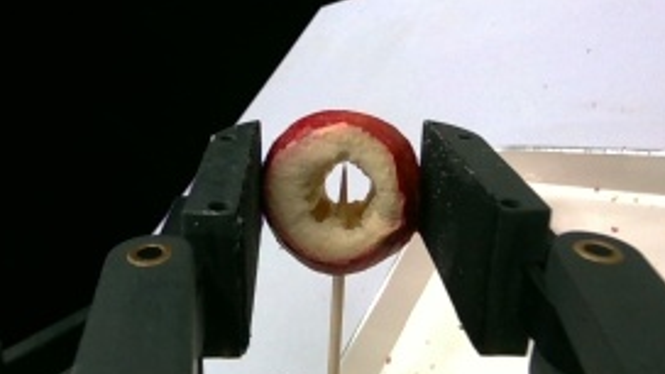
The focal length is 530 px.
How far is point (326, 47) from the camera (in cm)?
53.4
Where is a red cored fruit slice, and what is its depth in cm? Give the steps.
Location: (338, 235)
Edge pixels: (265, 193), (416, 193)
Span in pixels = 416 - 265 = 151 px
Actual span ≈ 2.5 cm
Depth = focal length × actual span / span in pixels = 530 × 2.5 / 151 = 8.8 cm
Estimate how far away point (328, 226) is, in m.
0.09
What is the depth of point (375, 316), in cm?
23.7
